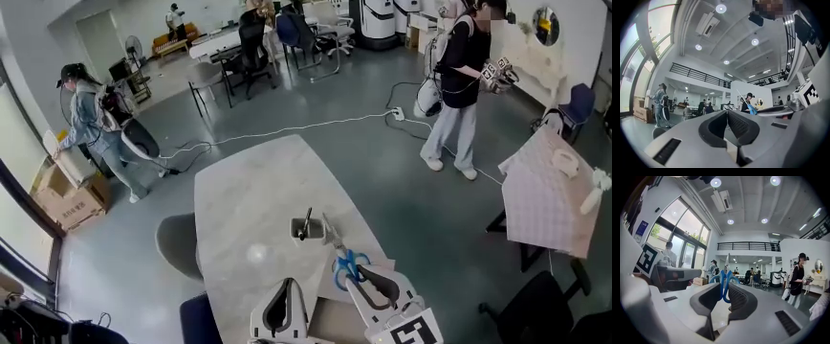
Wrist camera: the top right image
At what distance from the camera does the spot at (698, 79) appear, in metres? Digits only. 3.6
At what distance from the camera does the spot at (741, 67) appear, in metres? Digits only. 6.1
At what distance from the camera does the spot at (749, 41) appear, in metres? Digits only. 3.0
At what distance from the camera does the spot at (705, 108) appear, in metres? Digits only. 3.0
At what distance from the camera does the spot at (713, 45) appear, in metres? Digits only. 3.6
At what distance from the camera does the spot at (701, 53) appear, in metres? Digits only. 4.2
What's the camera depth reading for the spot at (725, 71), in metres? Digits only. 5.7
